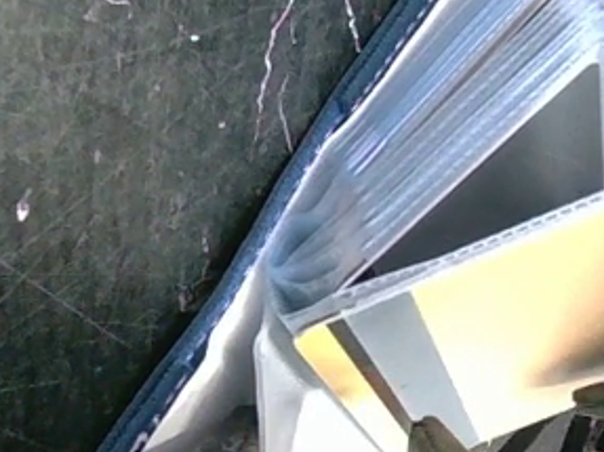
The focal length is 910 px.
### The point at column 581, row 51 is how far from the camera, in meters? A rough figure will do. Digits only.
0.13

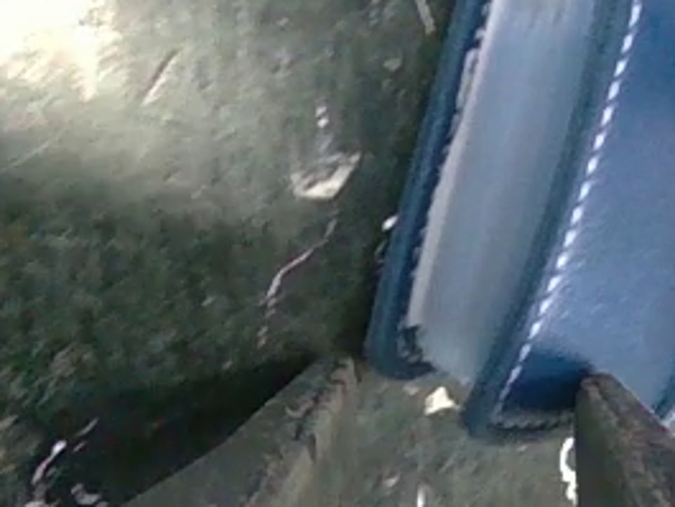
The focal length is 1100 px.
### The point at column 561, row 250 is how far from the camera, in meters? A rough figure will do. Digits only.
0.13

